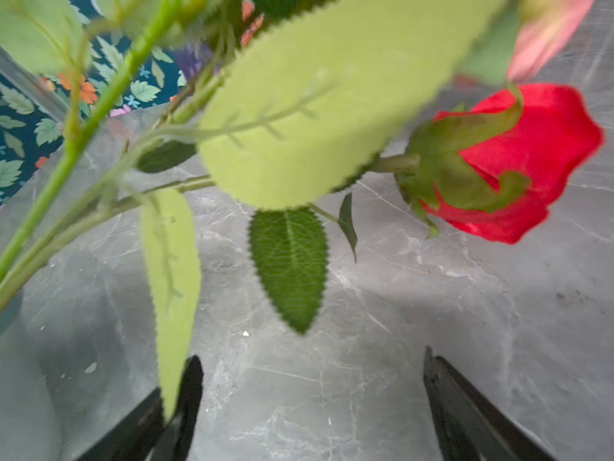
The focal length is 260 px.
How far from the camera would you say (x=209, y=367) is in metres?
0.241

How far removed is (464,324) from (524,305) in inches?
1.74

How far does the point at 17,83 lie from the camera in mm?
646

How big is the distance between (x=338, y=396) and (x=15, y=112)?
37.66 inches

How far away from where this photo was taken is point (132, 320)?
29.7 cm

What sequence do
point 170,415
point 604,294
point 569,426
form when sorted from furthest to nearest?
point 604,294, point 569,426, point 170,415

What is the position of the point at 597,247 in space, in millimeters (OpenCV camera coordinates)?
(226, 12, 196)

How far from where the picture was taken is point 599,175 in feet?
0.731

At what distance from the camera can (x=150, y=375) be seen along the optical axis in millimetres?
255

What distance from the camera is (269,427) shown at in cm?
20.2

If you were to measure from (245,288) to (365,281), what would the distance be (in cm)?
12.4

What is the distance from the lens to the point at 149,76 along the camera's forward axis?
1.997 feet

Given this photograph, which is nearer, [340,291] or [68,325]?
[340,291]

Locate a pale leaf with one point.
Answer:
(170, 279)

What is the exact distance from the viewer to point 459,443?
0.075 meters

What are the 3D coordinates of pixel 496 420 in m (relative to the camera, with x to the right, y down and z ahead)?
(0.046, 0.043, 0.063)

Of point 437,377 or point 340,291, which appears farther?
point 340,291

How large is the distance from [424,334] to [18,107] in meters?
1.000
